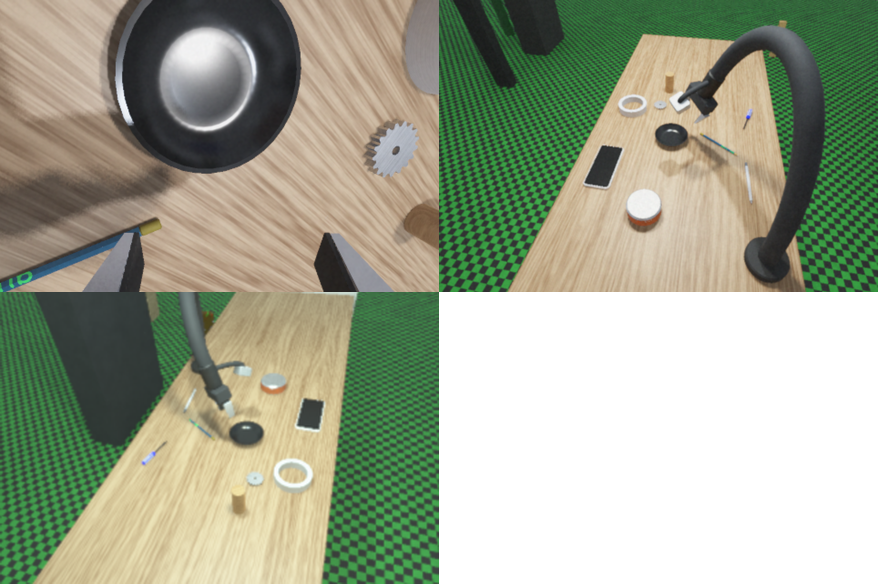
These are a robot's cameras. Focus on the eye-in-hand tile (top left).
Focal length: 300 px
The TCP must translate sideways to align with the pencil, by 0.096 m to the left.
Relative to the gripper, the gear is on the right.
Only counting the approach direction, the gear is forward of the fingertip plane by 0.131 m.
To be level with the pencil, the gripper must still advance 0.047 m.
